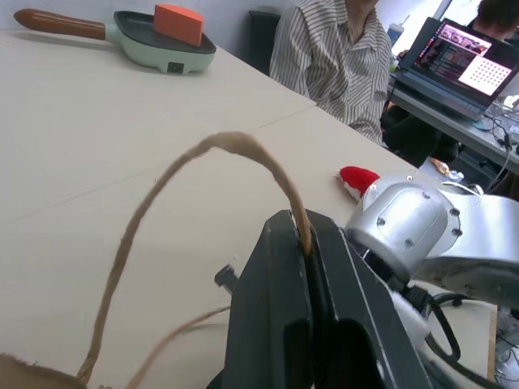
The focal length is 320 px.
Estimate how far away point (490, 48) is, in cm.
115.7
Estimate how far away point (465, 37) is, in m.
1.21
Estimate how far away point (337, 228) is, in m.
0.08
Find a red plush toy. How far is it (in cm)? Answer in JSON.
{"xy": [355, 178], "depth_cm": 44.5}
